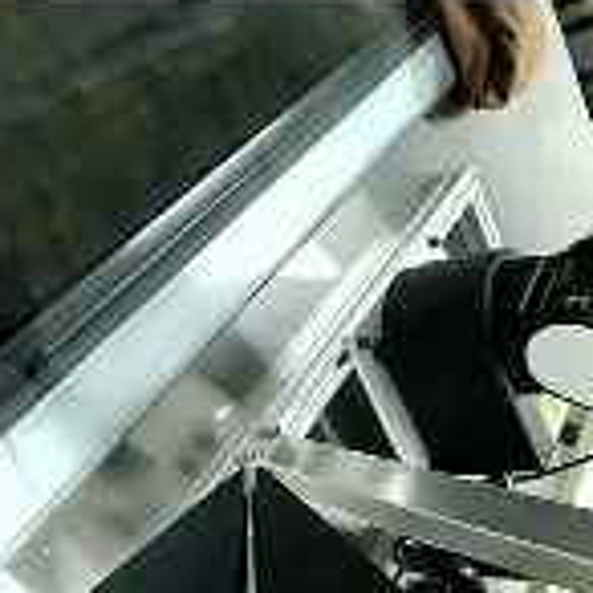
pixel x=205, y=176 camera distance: 54 cm
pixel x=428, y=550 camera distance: 59 cm
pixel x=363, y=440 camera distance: 58 cm
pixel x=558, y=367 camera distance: 55 cm
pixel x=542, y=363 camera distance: 55 cm
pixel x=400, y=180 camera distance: 69 cm
